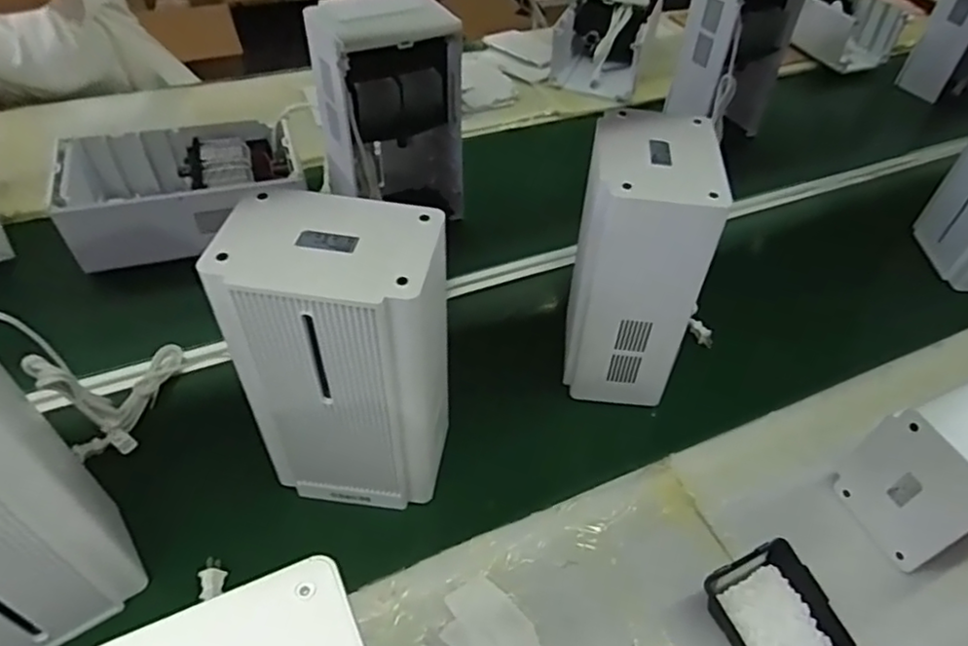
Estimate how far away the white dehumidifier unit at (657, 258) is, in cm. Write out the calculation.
Endpoints: (672, 115), (625, 404)
Physical size ≈ 38.4 cm
Size in pixels = √((672 − 625)² + (404 − 115)²) = 293 px
Focal length ≈ 640 px
Distance = focal length × physical size ÷ size in pixels = 640 × 38.4 ÷ 293 = 83.9 cm
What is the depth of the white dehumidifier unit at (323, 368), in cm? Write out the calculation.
Endpoints: (325, 193), (325, 501)
Physical size ≈ 33.8 cm
Size in pixels = 501 − 193 = 308 px
Distance = focal length × physical size ÷ size in pixels = 640 × 33.8 ÷ 308 = 70.2 cm
